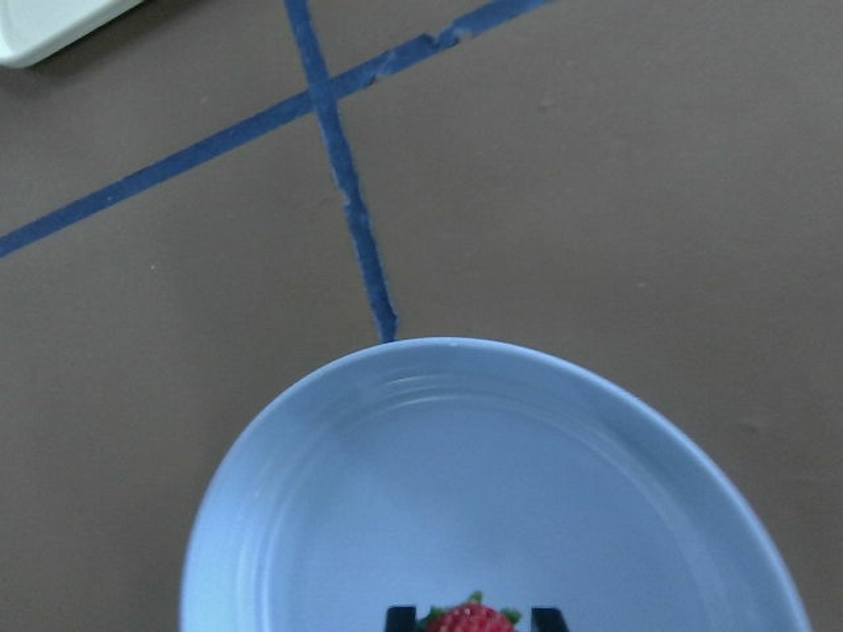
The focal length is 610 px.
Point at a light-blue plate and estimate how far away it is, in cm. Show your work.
Position in the image: (428, 470)
Opposite edges: (211, 485), (731, 485)
Size in the image = 731 - 211 = 520 px
True size ≈ 17.2 cm
Depth = focal length · true size / size in the image = 610 · 17.2 / 520 = 20.2 cm
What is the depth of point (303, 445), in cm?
22.6
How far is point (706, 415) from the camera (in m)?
0.193
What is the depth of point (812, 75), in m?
0.191
